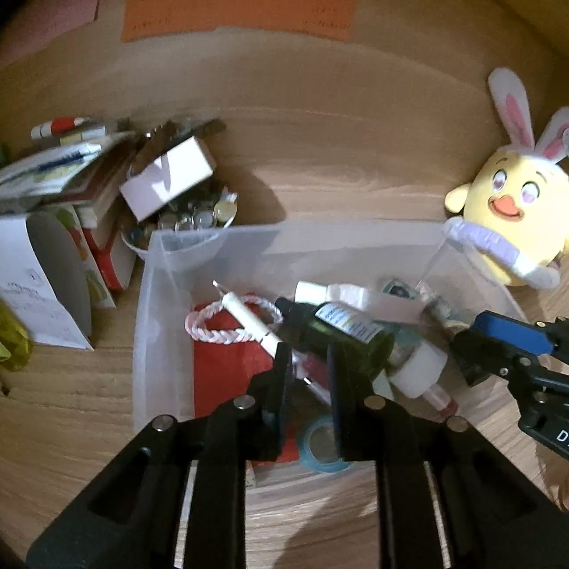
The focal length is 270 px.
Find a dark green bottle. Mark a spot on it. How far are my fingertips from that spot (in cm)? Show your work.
Where the fingertips would meet: at (311, 353), depth ~ 13.1 cm
Dark green bottle: at (311, 328), depth ~ 17.2 cm
Forward = object depth - fingertip depth = 17.2 - 13.1 = 4.1 cm
Right of the fingertips ~ 0.0 cm
Down from the fingertips ~ -0.5 cm
Total distance = sqrt(forward**2 + right**2 + down**2) = sqrt(4.1**2 + 0.0**2 + (-0.5)**2) = 4.1 cm
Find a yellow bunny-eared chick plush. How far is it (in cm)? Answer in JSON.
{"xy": [518, 196], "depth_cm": 22.1}
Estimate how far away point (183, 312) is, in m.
0.19
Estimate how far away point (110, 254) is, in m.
0.17
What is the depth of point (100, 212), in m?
0.14
